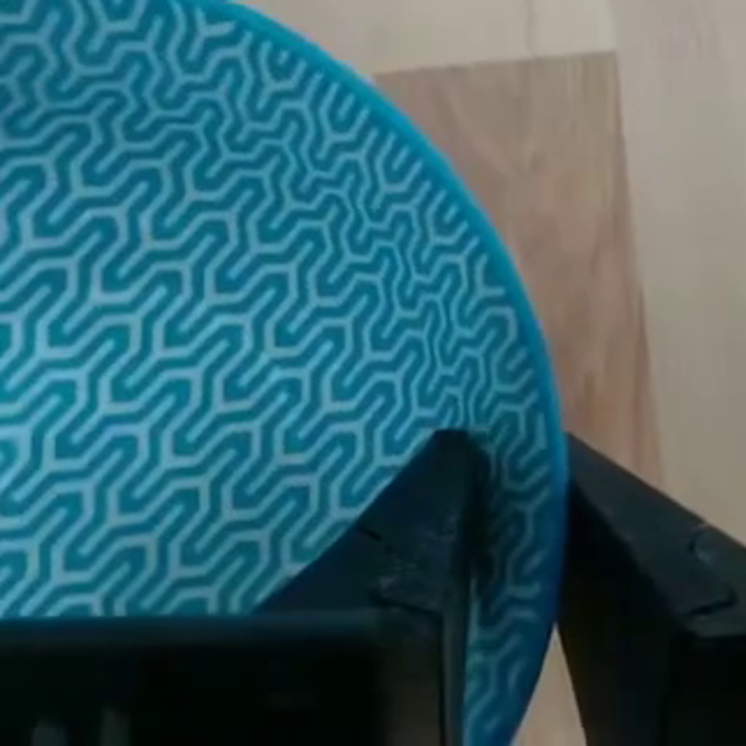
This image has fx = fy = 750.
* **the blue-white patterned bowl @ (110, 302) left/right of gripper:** left
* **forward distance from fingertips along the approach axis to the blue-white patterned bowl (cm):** 1.7
